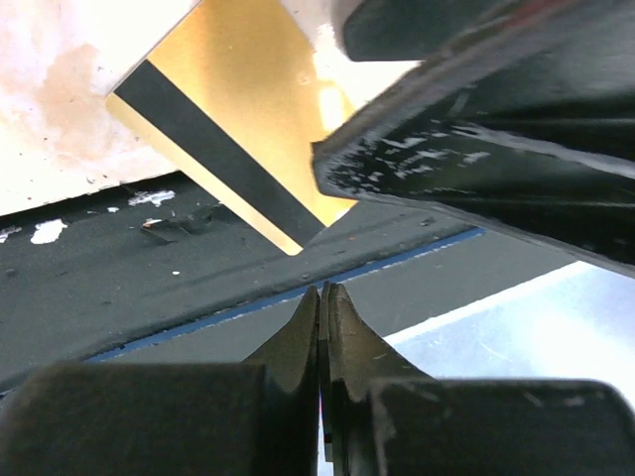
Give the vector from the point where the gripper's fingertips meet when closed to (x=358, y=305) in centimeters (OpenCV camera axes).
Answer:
(1.6, 1.2, 5.1)

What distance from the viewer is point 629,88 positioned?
0.205 feet

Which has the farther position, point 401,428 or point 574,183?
point 574,183

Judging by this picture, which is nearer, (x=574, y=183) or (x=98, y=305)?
(x=574, y=183)

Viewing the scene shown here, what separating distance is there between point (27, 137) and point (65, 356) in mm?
87

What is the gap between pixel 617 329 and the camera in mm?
349

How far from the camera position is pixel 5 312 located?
0.471 feet

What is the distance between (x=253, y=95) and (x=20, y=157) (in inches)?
2.60

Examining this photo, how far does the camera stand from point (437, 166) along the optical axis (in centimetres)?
8.5

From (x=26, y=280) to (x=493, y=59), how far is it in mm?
148

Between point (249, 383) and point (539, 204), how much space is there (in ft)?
0.248

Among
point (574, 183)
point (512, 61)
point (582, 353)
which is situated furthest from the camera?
point (582, 353)

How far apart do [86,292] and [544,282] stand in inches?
9.40

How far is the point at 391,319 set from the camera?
0.712ft

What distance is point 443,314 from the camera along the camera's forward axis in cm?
23.2

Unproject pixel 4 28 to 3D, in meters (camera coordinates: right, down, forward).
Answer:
(-0.072, -0.048, 0.100)

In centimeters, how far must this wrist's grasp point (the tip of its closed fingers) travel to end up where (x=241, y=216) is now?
4.1

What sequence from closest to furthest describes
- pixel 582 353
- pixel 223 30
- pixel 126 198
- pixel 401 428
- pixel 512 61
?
pixel 401 428, pixel 512 61, pixel 223 30, pixel 126 198, pixel 582 353

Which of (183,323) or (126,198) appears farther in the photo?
(183,323)

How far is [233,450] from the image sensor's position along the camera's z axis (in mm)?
30

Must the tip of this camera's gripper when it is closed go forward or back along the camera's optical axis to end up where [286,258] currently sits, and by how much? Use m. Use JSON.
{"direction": "forward", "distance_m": 0.024}

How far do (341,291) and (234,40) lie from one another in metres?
0.081

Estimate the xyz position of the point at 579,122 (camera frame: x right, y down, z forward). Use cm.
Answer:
(4.3, -1.9, 6.9)

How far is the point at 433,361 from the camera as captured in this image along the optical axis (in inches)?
10.34

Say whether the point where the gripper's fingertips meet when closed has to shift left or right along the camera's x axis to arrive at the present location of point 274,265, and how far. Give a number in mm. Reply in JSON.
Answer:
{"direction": "left", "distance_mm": 21}

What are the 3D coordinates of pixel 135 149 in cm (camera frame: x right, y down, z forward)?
(-5.4, -2.6, 12.7)

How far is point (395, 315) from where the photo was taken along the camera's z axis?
0.710 feet
